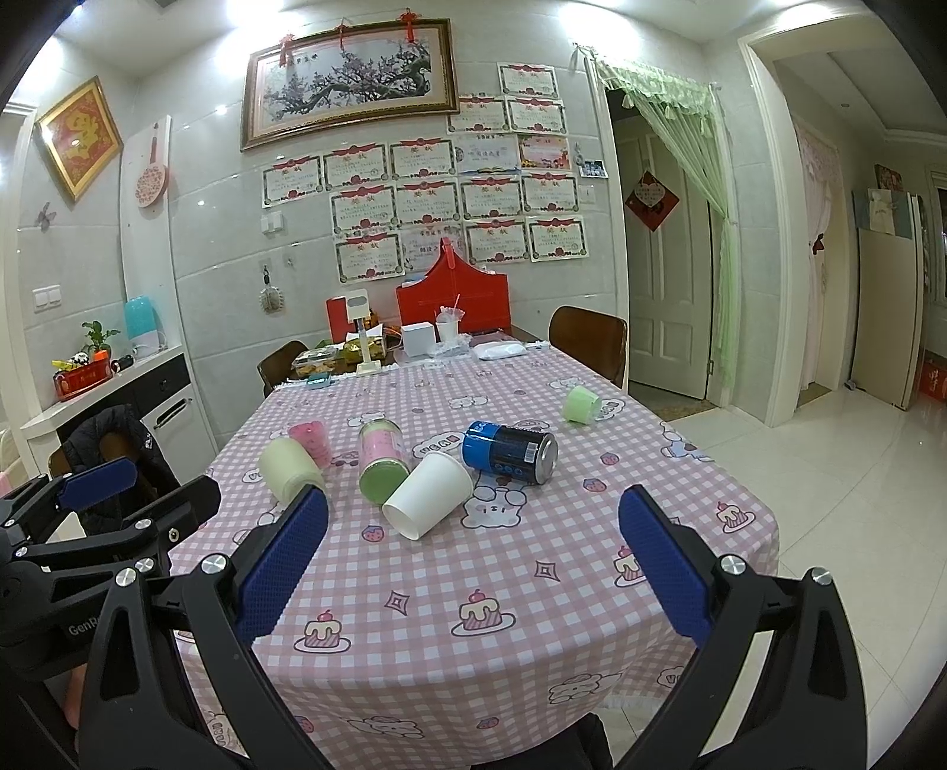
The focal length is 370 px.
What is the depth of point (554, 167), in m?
1.400
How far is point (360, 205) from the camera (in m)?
1.319
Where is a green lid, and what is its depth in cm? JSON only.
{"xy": [382, 464], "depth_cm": 41.7}
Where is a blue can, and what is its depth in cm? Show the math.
Pixel: (511, 452)
Edges: (462, 442), (556, 461)
Span in the image = sqrt((556 - 462)^2 + (461 - 442)^2) = 96 px
Actual span ≈ 12.3 cm
Distance = focal length * actual span / span in the image = 370 * 12.3 / 96 = 47.4 cm
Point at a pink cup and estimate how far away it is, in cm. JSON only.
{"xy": [311, 442], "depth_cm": 51.2}
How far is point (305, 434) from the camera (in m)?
0.507
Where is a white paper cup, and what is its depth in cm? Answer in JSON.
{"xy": [428, 495], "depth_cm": 37.3}
